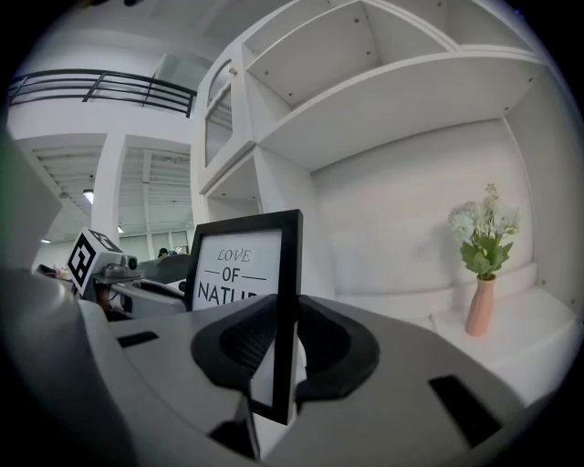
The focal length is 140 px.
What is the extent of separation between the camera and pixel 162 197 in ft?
9.120

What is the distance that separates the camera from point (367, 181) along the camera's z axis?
1.184 ft

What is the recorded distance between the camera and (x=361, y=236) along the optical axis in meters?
0.389

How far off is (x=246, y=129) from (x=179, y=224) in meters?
6.139

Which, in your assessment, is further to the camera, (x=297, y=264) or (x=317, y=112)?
(x=317, y=112)

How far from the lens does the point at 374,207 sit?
0.359m

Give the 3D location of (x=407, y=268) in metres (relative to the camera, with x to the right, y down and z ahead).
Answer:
(0.332, 0.104, 0.317)

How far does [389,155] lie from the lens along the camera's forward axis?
0.313 metres

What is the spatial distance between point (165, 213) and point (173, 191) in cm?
168.9

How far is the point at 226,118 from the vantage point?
0.304 meters

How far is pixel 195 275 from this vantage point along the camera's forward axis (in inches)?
5.63

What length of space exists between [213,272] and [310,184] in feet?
1.244

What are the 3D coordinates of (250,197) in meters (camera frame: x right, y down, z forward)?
(-0.156, -0.136, 0.523)

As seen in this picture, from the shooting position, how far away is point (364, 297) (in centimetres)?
38.6

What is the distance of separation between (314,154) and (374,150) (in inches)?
7.31

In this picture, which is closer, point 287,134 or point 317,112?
point 317,112

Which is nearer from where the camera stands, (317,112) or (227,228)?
(227,228)

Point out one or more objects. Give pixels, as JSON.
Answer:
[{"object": "vase", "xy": [479, 310]}]
